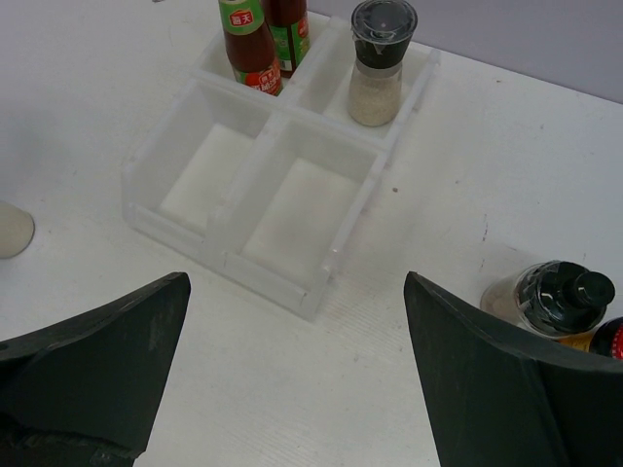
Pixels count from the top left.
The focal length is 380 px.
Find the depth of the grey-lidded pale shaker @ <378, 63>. 386 millimetres
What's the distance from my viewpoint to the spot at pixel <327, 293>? 418 millimetres
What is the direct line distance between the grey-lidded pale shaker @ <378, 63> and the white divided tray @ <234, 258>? 246 millimetres
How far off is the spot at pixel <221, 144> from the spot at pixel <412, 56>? 262 millimetres
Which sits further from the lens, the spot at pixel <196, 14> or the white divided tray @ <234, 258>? The spot at pixel <196, 14>
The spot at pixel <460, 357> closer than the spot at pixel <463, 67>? Yep
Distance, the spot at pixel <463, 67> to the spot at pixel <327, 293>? 347 millimetres
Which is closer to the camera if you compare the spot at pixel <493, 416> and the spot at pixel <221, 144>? The spot at pixel <493, 416>
